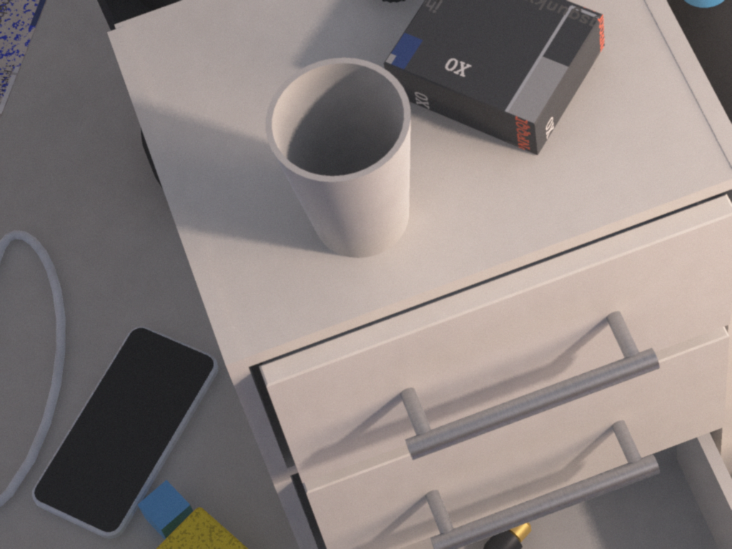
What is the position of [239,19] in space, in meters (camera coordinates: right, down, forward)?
(-0.065, -0.131, 1.113)

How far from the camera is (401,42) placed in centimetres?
105.9

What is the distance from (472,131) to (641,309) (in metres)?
0.126

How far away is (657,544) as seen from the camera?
136.4 cm

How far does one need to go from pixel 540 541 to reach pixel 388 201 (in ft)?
1.454

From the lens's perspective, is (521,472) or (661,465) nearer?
(521,472)

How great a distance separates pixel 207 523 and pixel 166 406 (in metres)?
0.106

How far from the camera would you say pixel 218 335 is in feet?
3.366

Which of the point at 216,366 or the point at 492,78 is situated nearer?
the point at 492,78

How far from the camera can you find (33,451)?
4.774 ft

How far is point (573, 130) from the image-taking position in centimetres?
105.7

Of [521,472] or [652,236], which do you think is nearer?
[652,236]

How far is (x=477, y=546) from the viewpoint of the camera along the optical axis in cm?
137.8

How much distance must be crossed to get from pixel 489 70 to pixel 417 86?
0.037m

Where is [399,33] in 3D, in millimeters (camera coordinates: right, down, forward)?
(17, -122, 1097)

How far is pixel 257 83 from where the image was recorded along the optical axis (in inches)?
43.01

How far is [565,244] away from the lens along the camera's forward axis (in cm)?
103.2
